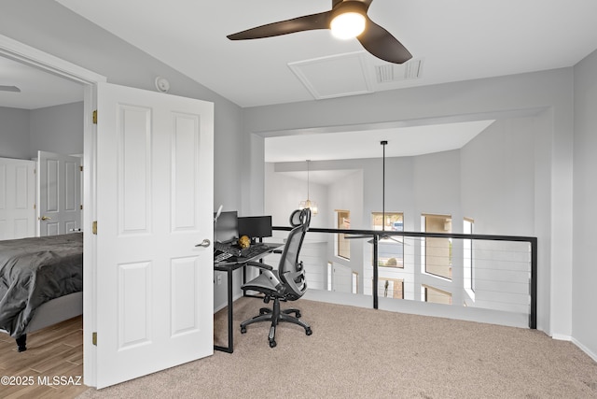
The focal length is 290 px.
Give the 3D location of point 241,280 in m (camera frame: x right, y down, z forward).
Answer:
(-0.74, 1.05, 3.74)

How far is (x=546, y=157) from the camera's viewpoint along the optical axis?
272 cm

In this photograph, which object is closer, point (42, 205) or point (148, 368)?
point (148, 368)

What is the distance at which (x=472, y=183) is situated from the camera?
17.2 feet

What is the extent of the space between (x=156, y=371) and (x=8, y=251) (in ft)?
6.33

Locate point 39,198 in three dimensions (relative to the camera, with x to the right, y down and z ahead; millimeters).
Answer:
(-3565, -13, 3994)

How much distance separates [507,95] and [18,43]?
12.1 feet

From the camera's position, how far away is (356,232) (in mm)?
3576

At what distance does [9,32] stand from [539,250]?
4300mm

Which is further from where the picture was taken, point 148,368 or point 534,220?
point 534,220

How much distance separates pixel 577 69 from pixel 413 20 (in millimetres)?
1744

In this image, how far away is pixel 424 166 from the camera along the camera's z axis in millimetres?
7070

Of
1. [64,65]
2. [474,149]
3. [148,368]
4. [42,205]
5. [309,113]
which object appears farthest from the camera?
[474,149]

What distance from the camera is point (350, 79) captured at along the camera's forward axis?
2838 mm

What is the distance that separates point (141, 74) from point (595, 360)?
4.23m

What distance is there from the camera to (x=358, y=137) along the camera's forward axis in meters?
5.45

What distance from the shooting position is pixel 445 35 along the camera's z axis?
211 centimetres

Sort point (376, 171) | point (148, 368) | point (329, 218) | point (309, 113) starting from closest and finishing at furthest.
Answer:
1. point (148, 368)
2. point (309, 113)
3. point (376, 171)
4. point (329, 218)

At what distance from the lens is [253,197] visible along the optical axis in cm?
385

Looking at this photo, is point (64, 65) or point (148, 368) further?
point (148, 368)

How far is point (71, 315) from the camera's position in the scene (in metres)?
2.71

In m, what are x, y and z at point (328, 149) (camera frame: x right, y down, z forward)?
(0.67, -1.11, 6.42)

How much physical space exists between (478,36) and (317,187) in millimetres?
7835
